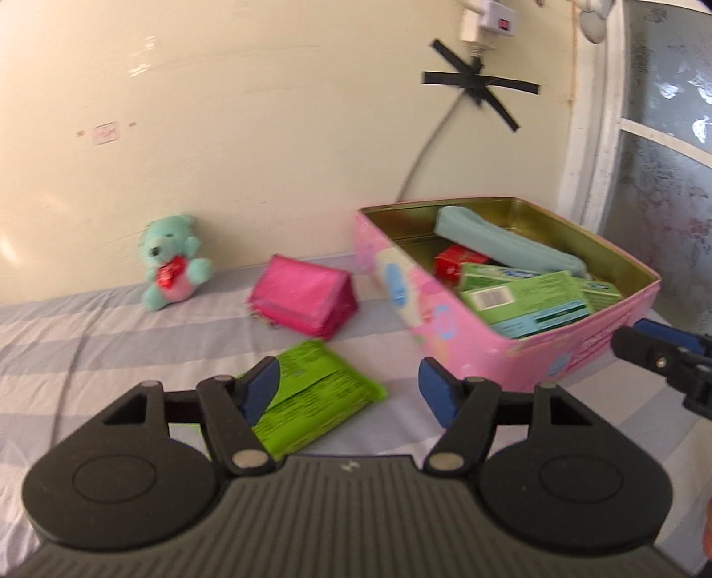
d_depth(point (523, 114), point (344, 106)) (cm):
6.7
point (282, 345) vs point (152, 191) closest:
point (282, 345)
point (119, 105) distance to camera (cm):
28.3
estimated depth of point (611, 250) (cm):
34.7
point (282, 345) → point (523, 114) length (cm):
51.1
